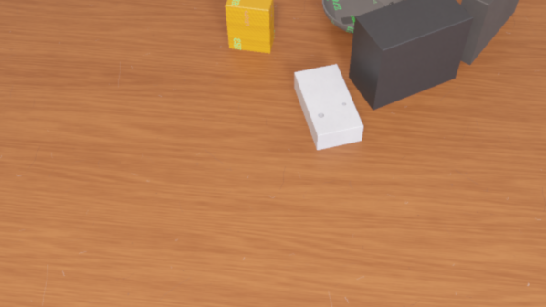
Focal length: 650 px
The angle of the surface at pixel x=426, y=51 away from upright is 0°.
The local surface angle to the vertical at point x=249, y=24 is 0°.
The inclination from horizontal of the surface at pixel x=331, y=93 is 0°.
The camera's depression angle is 54°.
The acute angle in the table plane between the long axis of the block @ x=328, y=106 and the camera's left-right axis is 76°.
